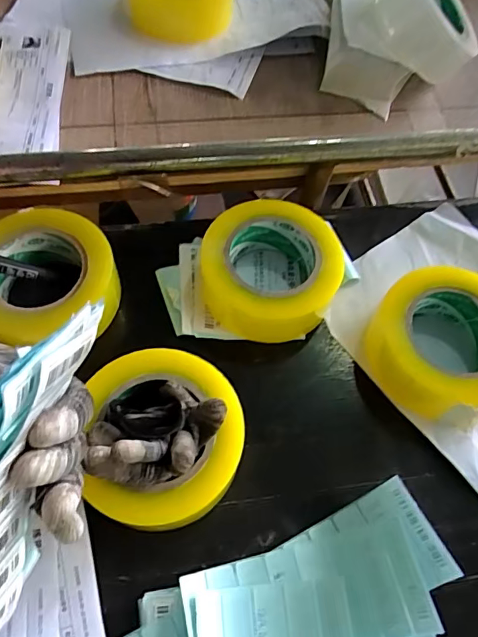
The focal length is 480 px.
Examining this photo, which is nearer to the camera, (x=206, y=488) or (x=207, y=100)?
(x=206, y=488)

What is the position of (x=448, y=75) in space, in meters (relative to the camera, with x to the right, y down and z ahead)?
(0.218, -0.253, 0.504)

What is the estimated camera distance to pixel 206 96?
0.504 metres

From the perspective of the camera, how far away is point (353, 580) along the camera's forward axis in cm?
34.1

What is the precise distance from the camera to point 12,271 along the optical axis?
0.399 meters

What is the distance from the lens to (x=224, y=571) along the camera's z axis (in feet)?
1.115

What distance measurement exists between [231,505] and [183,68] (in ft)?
1.431

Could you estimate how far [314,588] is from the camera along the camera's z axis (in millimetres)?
337

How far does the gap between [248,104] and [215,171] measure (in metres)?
0.099

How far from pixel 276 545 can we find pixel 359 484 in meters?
0.077

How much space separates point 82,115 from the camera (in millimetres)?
490

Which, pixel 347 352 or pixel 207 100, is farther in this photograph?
pixel 207 100

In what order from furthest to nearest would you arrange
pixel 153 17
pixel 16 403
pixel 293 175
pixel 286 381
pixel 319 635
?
pixel 153 17 > pixel 293 175 > pixel 286 381 > pixel 319 635 > pixel 16 403

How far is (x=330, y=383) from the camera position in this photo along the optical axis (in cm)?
41.1

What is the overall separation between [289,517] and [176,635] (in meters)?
0.108

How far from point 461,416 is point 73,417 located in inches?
11.92

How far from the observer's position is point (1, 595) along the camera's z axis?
25.0 cm

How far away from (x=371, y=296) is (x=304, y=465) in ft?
0.563

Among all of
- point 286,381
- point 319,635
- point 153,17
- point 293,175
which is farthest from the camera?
point 153,17

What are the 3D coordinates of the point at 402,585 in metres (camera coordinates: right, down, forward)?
(0.111, 0.181, 0.329)

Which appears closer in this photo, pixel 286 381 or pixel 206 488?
pixel 206 488

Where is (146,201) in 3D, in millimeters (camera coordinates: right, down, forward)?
(-96, -122, 503)

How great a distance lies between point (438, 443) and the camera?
0.387 metres
